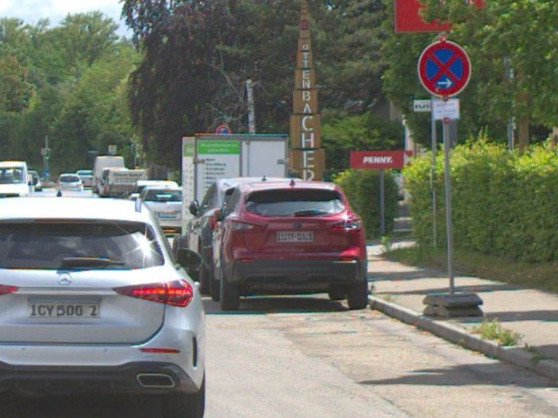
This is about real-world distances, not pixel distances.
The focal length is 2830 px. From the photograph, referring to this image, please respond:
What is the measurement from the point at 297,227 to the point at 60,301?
17.7 meters

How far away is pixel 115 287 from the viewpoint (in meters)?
16.8

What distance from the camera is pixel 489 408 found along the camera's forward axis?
64.9ft

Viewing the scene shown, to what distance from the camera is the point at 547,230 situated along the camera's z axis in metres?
42.1

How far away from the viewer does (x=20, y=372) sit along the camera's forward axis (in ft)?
54.6

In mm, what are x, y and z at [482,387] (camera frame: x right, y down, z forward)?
(1540, 1348, 21590)

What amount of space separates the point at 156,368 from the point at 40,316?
750mm

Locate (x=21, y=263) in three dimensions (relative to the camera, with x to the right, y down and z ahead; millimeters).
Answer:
(-1537, 326, 16885)

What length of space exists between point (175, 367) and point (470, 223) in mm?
32894

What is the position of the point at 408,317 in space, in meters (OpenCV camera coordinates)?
(1.49, 1.26, 32.91)

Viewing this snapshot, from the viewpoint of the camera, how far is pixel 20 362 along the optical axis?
16.7 metres

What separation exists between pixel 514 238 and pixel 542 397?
24152 mm

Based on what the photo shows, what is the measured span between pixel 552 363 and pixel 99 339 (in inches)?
274

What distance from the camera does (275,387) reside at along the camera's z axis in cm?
2174

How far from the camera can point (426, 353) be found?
26585 mm

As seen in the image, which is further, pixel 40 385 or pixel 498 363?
pixel 498 363

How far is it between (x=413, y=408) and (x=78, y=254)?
3.88 metres

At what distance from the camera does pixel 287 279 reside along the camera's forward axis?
3433cm

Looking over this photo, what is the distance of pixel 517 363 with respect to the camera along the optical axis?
24949 millimetres
